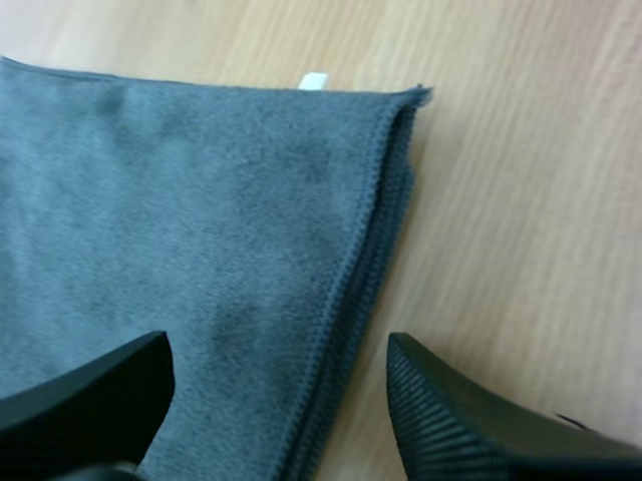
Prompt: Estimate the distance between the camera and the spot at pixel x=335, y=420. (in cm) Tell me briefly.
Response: That's 12.6 cm.

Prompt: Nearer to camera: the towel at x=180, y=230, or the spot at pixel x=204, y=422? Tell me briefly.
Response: The spot at pixel x=204, y=422, by the look of it.

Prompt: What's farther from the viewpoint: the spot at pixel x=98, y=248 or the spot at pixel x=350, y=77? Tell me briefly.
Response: My answer is the spot at pixel x=98, y=248.

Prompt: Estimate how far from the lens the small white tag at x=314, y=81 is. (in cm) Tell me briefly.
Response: 16.3 cm, roughly.

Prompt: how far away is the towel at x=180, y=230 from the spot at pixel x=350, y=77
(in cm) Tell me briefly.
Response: Estimated: 9.6 cm.

